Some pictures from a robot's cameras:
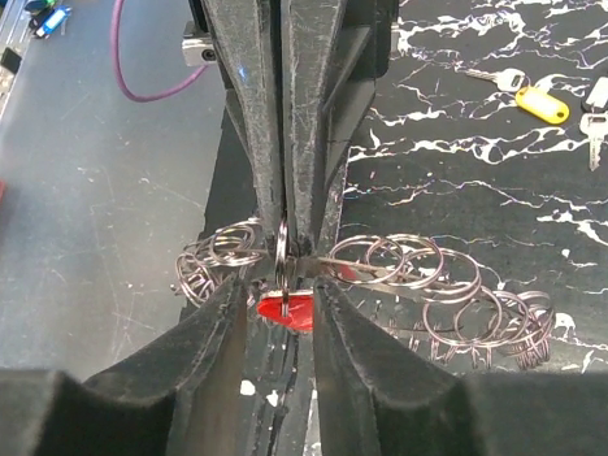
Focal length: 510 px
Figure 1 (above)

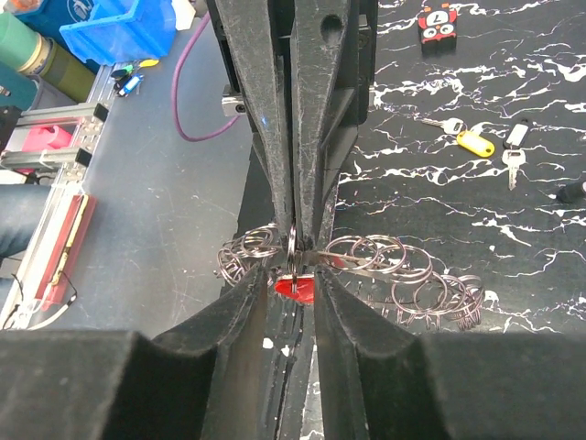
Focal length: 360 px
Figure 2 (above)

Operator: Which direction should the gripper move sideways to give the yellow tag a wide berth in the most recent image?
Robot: left
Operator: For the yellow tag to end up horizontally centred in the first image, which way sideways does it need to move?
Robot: left
